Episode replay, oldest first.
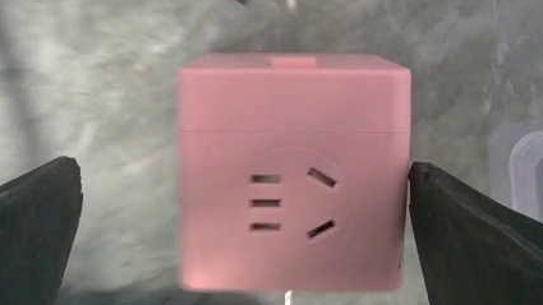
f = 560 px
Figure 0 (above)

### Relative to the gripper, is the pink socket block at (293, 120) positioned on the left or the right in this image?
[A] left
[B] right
B

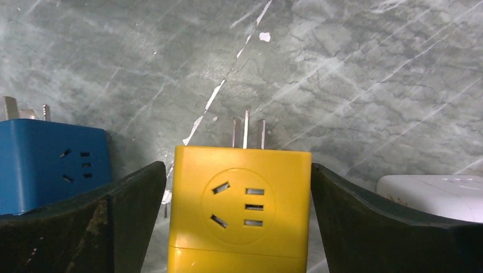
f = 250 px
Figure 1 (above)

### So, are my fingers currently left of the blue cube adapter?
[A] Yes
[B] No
B

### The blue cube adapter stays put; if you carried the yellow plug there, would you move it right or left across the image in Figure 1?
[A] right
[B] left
B

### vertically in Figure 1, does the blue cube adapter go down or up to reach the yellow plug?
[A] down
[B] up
A

